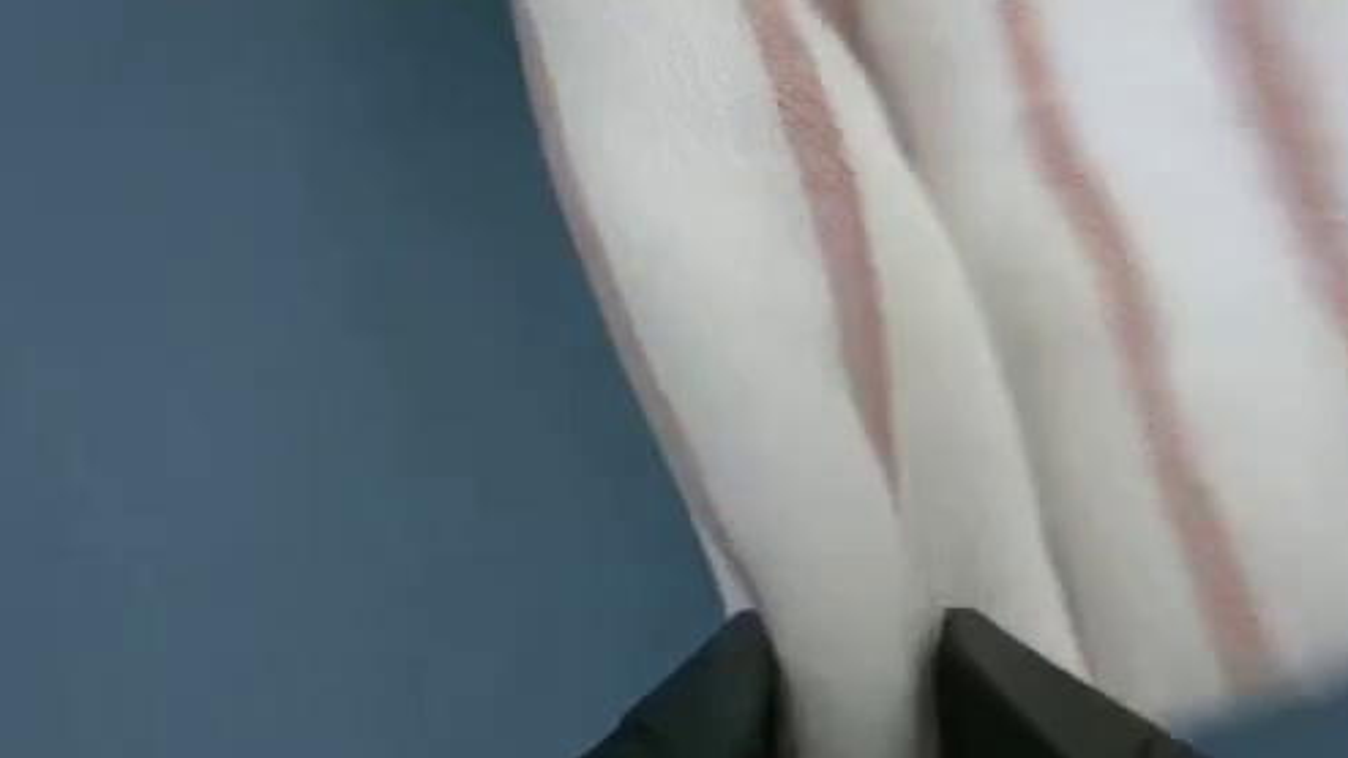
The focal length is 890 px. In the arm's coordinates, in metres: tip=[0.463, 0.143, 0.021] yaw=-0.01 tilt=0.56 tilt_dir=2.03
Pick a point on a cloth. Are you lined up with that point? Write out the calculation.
Cloth: at (1120, 295)
Going straight down, the gripper lands at: (867, 641)
Gap right in the image ≈ 0.034 m
Gap up in the image ≈ 0.053 m
Image right, in the arm's axes = (cos(yaw), sin(yaw)) = (cos(-0.01), sin(-0.01)) = (1.000, -0.010)
Image up, in the arm's axes = (-sin(yaw), cos(yaw)) = (0.010, 1.000)
Move = gap right × image right + gap up × image up = 0.034 × (1.000, -0.010) + 0.053 × (0.010, 1.000) = (0.035, 0.053) m
New position = tip + move = (0.463, 0.143) + (0.035, 0.053) = (0.498, 0.196) m
Distance to move = √(0.035² + 0.053²) = 0.064 m
Lined up (within 0.02 m)? 0.064 ≥ 0.02, so no
